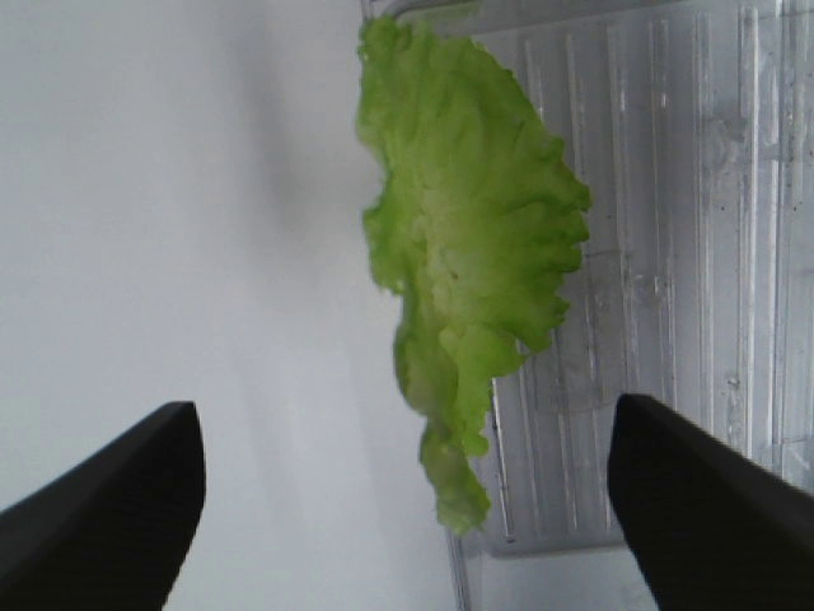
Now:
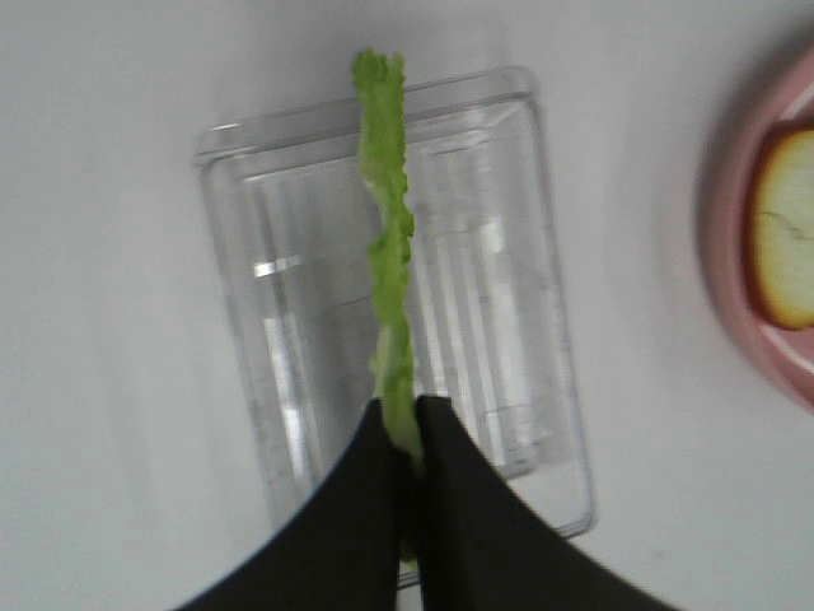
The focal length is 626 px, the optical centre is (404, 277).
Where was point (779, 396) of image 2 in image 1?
out of view
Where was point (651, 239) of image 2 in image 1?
out of view
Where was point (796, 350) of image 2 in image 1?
out of view
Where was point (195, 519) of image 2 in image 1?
[331, 510]
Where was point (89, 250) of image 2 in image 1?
[207, 142]
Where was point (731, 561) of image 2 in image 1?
out of view
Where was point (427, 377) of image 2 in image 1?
[678, 375]
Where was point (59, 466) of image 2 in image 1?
hidden
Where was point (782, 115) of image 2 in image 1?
out of view
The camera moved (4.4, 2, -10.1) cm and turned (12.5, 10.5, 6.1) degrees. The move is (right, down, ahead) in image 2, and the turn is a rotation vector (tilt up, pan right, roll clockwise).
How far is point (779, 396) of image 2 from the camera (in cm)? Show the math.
Same point in image 1: out of view, so can't triangulate
Estimated depth ~ 33.0 cm
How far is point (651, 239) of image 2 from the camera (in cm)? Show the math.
Same point in image 1: out of view, so can't triangulate
Estimated depth ~ 31.1 cm
